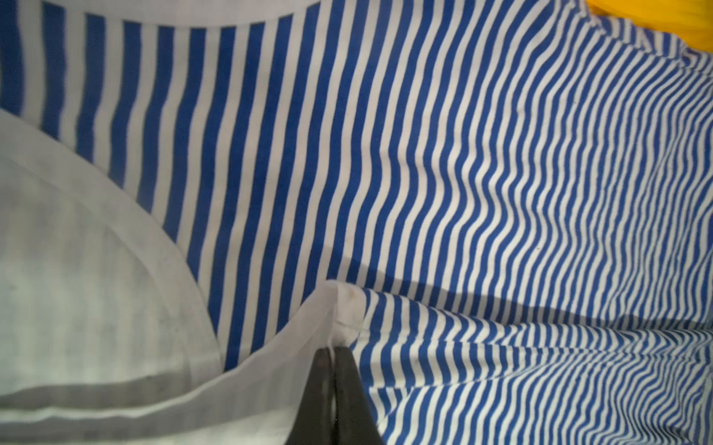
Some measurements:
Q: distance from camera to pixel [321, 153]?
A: About 4.2 in.
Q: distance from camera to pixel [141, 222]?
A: About 3.6 in.
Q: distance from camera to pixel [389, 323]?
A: About 4.6 in.
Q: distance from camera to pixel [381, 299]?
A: About 4.5 in.
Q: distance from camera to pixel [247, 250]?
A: About 4.0 in.
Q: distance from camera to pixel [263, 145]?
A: About 3.9 in.
